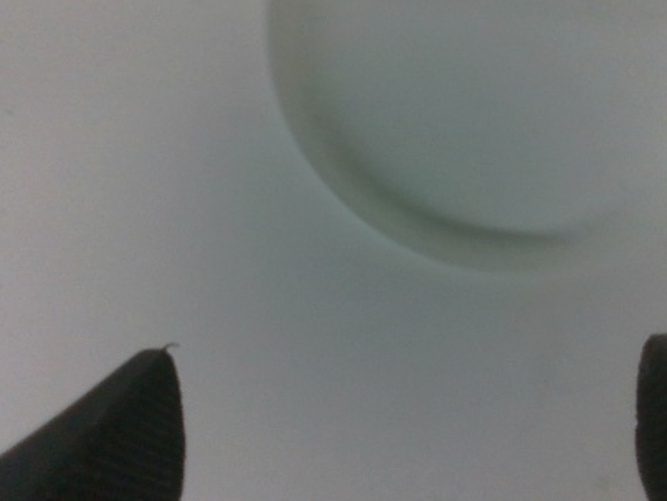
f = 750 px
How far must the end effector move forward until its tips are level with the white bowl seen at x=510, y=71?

Approximately 0.203 m.

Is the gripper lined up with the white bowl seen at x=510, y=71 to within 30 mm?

No.

